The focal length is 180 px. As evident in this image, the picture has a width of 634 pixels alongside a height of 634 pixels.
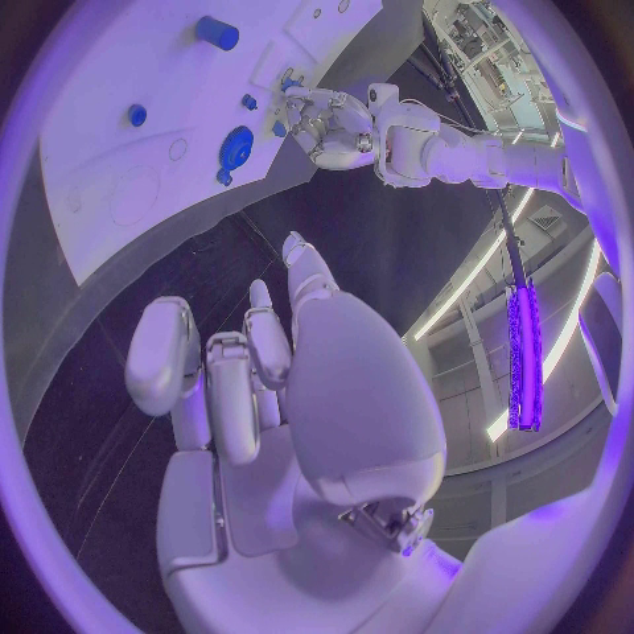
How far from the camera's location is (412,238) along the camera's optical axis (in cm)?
104.5

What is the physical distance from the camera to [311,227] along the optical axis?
1.10m

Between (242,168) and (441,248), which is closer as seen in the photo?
(242,168)

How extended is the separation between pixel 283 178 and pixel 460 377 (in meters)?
3.24

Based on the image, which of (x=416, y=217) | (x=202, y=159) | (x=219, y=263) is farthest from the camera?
(x=416, y=217)

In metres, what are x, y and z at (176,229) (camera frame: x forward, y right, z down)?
(0.239, -0.229, -0.119)

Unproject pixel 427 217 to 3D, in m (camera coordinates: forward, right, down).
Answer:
(0.965, 0.772, -0.527)

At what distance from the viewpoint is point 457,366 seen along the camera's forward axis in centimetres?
223.4

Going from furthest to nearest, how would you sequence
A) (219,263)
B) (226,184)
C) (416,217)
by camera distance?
(416,217) > (219,263) > (226,184)

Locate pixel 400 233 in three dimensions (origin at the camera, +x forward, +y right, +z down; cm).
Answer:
(104.4, 59.6, -44.1)

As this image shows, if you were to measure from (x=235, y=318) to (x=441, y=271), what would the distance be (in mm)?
1383

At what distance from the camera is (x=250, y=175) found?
326 mm

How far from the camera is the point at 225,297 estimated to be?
0.78 m

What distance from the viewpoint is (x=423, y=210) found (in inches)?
37.55

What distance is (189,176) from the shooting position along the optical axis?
186 mm

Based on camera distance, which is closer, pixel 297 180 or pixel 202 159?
pixel 202 159

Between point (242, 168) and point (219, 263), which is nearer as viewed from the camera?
point (242, 168)

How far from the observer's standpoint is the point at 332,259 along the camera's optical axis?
117.1cm

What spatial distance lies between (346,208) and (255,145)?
88.9cm

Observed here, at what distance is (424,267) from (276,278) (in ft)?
3.33

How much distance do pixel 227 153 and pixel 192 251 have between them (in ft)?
1.97

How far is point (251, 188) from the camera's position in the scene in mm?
379
